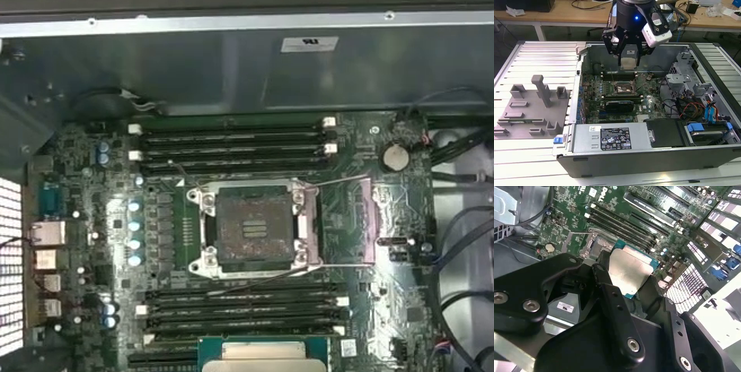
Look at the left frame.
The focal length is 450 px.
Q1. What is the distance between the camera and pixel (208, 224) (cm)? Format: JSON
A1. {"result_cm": 34.5}

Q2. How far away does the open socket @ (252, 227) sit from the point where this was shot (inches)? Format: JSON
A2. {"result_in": 13.6}

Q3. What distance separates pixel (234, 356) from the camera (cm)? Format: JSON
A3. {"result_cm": 14.3}

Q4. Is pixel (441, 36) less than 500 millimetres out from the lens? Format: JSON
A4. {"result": true}

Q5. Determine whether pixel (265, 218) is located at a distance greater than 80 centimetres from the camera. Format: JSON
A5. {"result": false}

